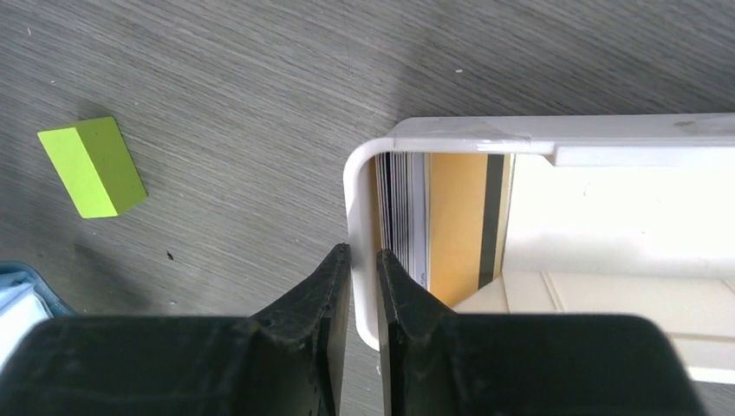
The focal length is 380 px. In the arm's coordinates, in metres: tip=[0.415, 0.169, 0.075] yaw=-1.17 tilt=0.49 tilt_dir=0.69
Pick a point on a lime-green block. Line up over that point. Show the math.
Lime-green block: pixel (85, 147)
Where the gripper would land: (361, 251)
Error right in the image ≈ -0.148 m
Error up in the image ≈ 0.028 m
Image right, in the arm's axes = (cos(yaw), sin(yaw)) = (cos(-1.17), sin(-1.17)) = (0.390, -0.921)
Image up, in the arm's axes = (-sin(yaw), cos(yaw)) = (0.921, 0.390)
Move = error right × image right + error up × image up = -0.148 × (0.390, -0.921) + 0.028 × (0.921, 0.390) = (-0.032, 0.147) m
Goal = tip + move = (0.415, 0.169) + (-0.032, 0.147) = (0.383, 0.316) m
Length of the move = √((-0.032)² + 0.147²) = 0.150 m
Already lined up (within 0.02 m)? 0.150 ≥ 0.02, so no
